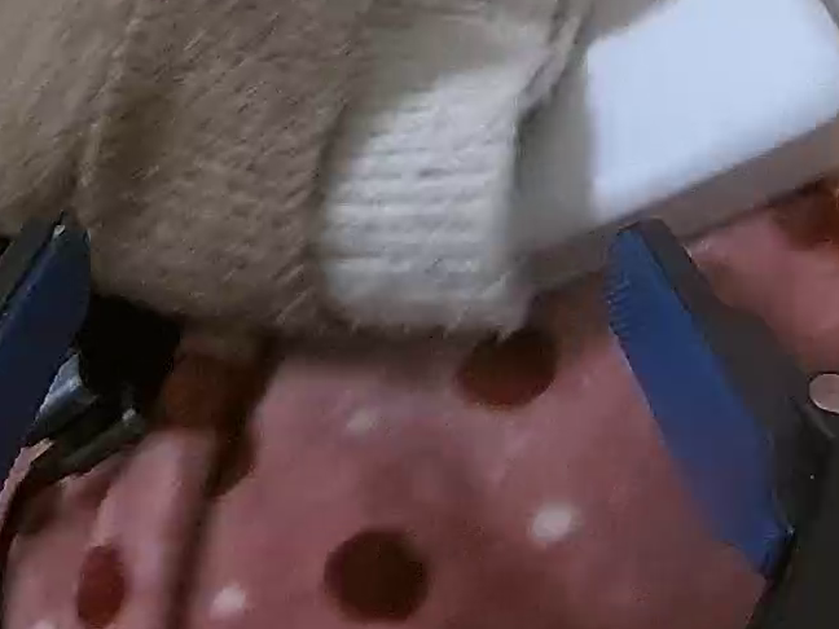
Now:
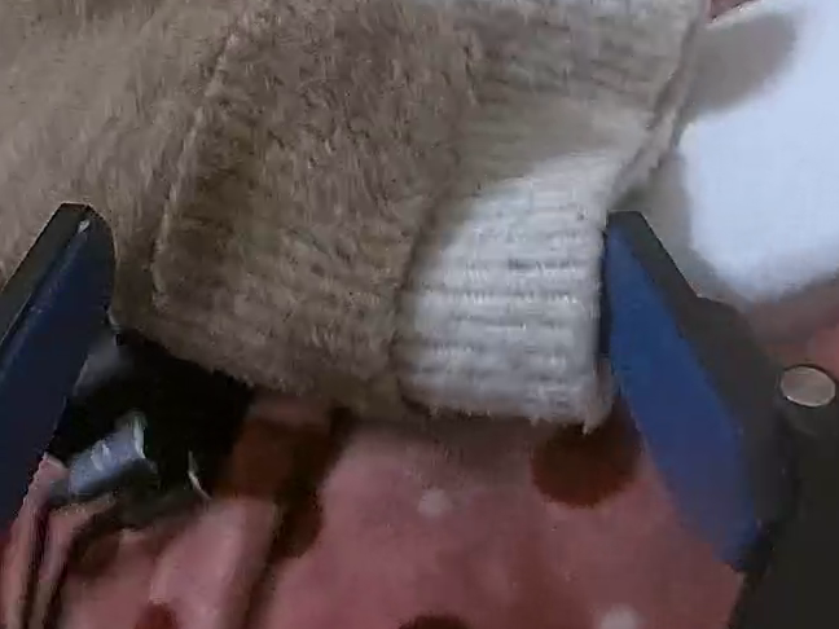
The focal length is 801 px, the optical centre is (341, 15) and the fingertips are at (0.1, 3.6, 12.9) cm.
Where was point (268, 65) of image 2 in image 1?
[183, 0]
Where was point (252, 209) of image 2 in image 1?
[169, 135]
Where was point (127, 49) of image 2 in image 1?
[54, 1]
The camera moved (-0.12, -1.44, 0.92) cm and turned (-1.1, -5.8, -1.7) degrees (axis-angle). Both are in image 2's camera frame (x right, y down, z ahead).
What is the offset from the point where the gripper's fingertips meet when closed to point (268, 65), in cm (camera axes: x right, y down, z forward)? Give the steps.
In image 1: (183, 0)
Lens distortion: small
With the camera's turn undone = (183, 0) rotated by (1.1, 5.8, 1.7) degrees = (267, -18)
Parallax in y = -18 − 65 = -83 px
Pixels from centre = -18 − 15 = -33 px
Depth = (focal length × move down − pixels from centre × move ahead) ÷ parallax = (801 × (-1.44) − (-33) × 0.92) ÷ (-83) = (-1153.44 − (-30.36)) ÷ (-83) = -1123.08 ÷ (-83) = 13.5 cm
Right of the camera = (x − centre x) × depth ÷ focal length = (268 − 341) × 13.5 ÷ 801 = -1.2 cm
Down from the camera = (y − centre y) × depth ÷ focal length = (65 − 15) × 13.5 ÷ 801 = 0.8 cm
Offset = (right, down, depth) − fingertips = (-1.2, 0.8, 13.5) − (0.1, 3.6, 12.9) = (-1.3, -2.8, 0.6) cm
Would the fingertips close on that exact spot? no
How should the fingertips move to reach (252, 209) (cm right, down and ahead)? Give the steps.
In image 1: (169, 135)
Lens distortion: small
With the camera's turn undone = (169, 135) rotated by (1.1, 5.8, 1.7) degrees = (249, 114)
Parallax in y = 114 − 209 = -95 px
Pixels from centre = 114 − 15 = 99 px
Depth = (focal length × move down − pixels from centre × move ahead) ÷ parallax = (801 × (-1.44) − 99 × 0.92) ÷ (-95) = (-1153.44 − 91.08) ÷ (-95) = -1244.52 ÷ (-95) = 13.1 cm
Right of the camera = (x − centre x) × depth ÷ focal length = (252 − 341) × 13.1 ÷ 801 = -1.5 cm
Down from the camera = (y − centre y) × depth ÷ focal length = (209 − 15) × 13.1 ÷ 801 = 3.2 cm
Offset = (right, down, depth) − fingertips = (-1.5, 3.2, 13.1) − (0.1, 3.6, 12.9) = (-1.6, -0.4, 0.2) cm
Would the fingertips close on that exact spot? yes
